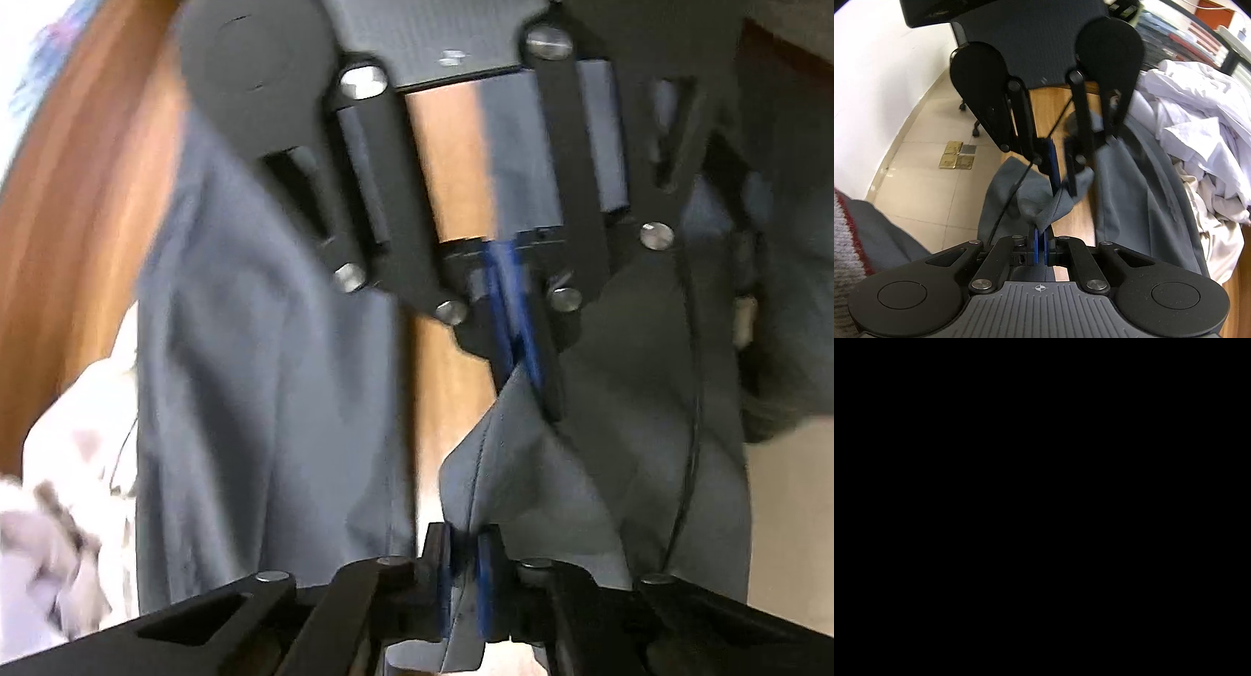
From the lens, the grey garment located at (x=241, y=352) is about 37 cm away.
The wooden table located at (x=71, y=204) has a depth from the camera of 57 cm.
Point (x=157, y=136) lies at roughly 60 cm from the camera.
